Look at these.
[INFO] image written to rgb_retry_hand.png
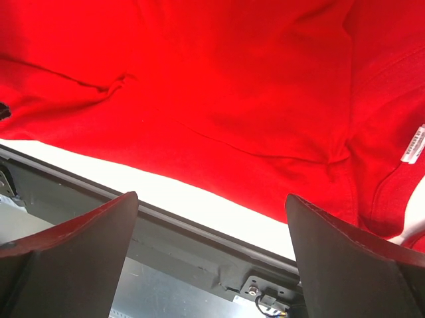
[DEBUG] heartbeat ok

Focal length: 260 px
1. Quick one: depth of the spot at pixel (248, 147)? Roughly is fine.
9 in
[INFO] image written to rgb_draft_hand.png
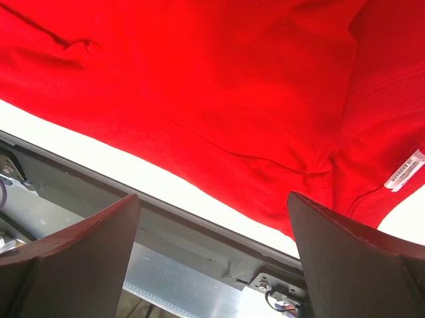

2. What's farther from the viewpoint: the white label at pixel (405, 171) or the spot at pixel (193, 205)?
the spot at pixel (193, 205)
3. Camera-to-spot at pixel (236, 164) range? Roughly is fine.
8 in
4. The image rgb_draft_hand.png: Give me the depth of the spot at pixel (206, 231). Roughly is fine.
13 in
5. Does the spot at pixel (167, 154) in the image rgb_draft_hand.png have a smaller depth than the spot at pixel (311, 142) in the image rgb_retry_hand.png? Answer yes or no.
no
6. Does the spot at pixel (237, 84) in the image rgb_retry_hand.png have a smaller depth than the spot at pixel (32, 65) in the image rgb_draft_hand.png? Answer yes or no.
yes
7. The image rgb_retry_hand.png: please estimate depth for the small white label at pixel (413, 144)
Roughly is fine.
7 in
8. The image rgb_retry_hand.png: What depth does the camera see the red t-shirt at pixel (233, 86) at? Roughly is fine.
8 in
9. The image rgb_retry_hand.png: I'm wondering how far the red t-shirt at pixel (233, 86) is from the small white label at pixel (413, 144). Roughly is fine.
5 in
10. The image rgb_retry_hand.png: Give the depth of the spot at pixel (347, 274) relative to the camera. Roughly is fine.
3 in
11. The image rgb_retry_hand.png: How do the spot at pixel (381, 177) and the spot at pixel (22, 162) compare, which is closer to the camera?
the spot at pixel (381, 177)
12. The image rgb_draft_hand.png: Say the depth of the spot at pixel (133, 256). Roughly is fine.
21 in
